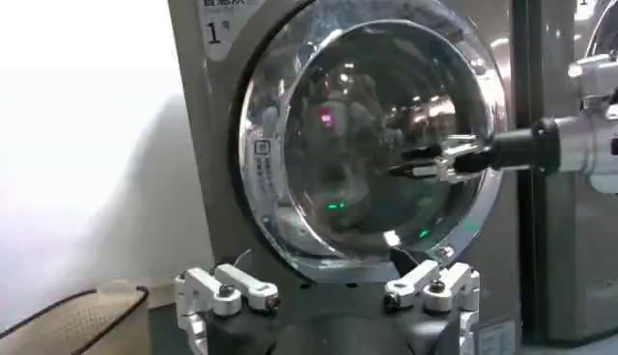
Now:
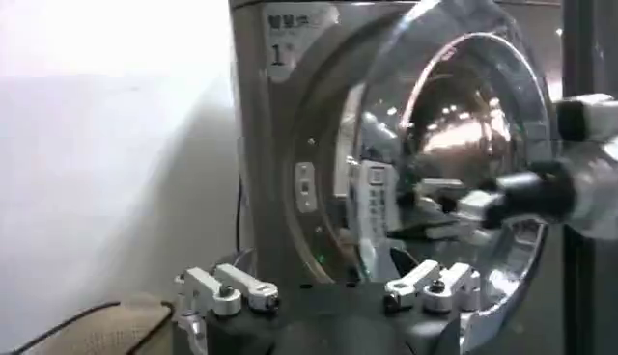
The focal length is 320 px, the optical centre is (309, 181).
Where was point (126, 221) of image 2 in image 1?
[104, 211]
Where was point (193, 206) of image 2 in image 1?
[171, 194]
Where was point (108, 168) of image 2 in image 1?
[82, 159]
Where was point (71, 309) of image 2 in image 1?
[55, 299]
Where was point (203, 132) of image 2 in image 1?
[176, 120]
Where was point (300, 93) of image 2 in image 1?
[240, 70]
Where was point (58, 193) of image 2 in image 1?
[32, 186]
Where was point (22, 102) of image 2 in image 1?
out of view
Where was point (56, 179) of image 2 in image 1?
[29, 173]
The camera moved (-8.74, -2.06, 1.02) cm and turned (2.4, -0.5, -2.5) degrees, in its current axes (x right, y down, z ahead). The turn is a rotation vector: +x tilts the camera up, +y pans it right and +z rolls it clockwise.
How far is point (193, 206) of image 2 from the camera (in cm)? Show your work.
Same point in image 1: (171, 194)
Lens distortion: small
With the camera's turn undone = (171, 194) rotated by (-2.4, 0.5, 2.5) degrees = (173, 201)
Parallax in x = 173 - 193 = -20 px
Pixels from centre = 173 - 309 = -136 px
Depth = (focal length * move right - pixels from centre * move ahead) / parallax = (320 * (-8.74) - (-136) * 1.02) / (-20) = (-2796.8 - (-138.72)) / (-20) = -2658.08 / (-20) = 132.9 cm
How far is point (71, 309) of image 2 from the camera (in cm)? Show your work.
Same point in image 1: (55, 299)
Lens distortion: small
With the camera's turn undone = (55, 299) rotated by (-2.4, 0.5, 2.5) degrees = (50, 302)
Parallax in x = 50 - 71 = -21 px
Pixels from centre = 50 - 309 = -259 px
Depth = (focal length * move right - pixels from centre * move ahead) / parallax = (320 * (-8.74) - (-259) * 1.02) / (-21) = (-2796.8 - (-264.18)) / (-21) = -2532.62 / (-21) = 120.6 cm
